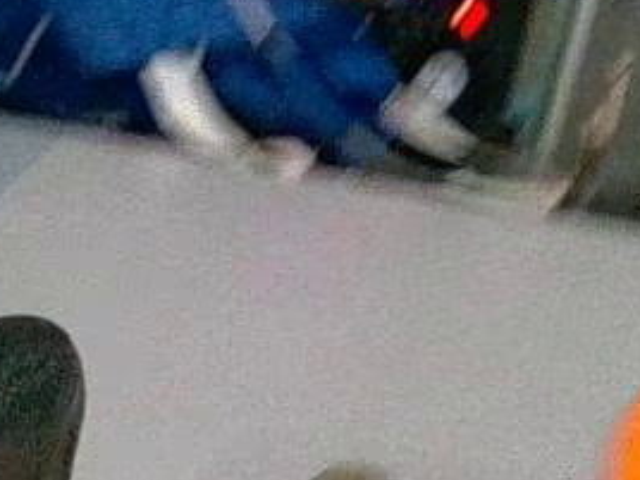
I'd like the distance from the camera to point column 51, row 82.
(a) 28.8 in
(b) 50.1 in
(a)
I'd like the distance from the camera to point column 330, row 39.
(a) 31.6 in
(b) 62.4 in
(a)
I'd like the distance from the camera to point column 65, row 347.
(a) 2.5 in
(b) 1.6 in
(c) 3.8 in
(c)
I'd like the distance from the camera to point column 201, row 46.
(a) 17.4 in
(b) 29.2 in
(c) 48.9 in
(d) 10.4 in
(b)
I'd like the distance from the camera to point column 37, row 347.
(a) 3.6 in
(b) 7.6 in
(a)
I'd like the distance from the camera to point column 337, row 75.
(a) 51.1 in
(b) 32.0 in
(b)
